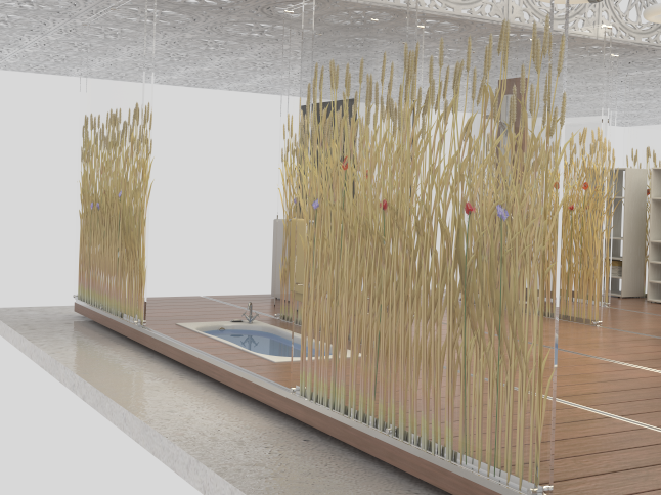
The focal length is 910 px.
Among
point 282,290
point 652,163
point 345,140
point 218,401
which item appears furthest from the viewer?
point 652,163

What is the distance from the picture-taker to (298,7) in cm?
731

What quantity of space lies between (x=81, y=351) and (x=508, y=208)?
4.28 metres

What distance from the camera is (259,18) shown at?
892cm

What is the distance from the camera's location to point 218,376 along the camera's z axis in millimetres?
5636

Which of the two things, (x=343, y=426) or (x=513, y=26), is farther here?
(x=343, y=426)

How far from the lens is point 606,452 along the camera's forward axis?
395 cm

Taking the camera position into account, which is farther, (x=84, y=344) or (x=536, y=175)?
(x=84, y=344)

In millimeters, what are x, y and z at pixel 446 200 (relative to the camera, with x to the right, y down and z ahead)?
(466, -188, 3667)

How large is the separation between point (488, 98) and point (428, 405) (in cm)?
127

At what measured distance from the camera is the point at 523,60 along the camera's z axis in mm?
3282

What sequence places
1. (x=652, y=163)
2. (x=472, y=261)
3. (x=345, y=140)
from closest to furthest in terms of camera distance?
(x=472, y=261), (x=345, y=140), (x=652, y=163)

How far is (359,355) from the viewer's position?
13.9ft

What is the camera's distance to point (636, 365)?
610 cm

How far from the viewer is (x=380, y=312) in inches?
161

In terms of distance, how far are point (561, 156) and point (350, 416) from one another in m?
1.71

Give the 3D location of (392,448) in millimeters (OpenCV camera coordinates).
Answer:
(268, 876, 4034)

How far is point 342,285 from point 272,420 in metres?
1.00

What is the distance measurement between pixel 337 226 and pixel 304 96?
75 cm

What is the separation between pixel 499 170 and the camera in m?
3.40

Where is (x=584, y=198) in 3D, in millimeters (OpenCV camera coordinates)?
(2220, -429, 8032)

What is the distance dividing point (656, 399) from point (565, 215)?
337cm

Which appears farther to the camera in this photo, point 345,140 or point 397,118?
point 345,140
